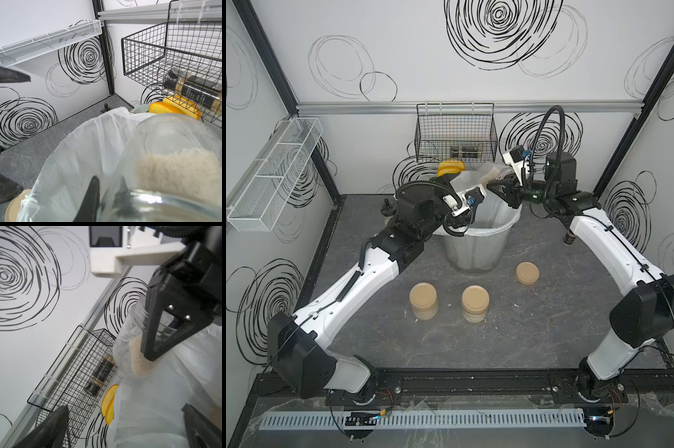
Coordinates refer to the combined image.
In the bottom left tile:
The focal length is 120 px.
Prompt: Should the end effector go left or right so it's aligned with the white liner located at (198, 369)? Tell me briefly.
Response: Right, no doubt.

Prompt: The white liner located at (198, 369): how far in front of the fingers, along the direction the hand points? Tell me briefly.
Response: 15.3 cm along the approach axis.

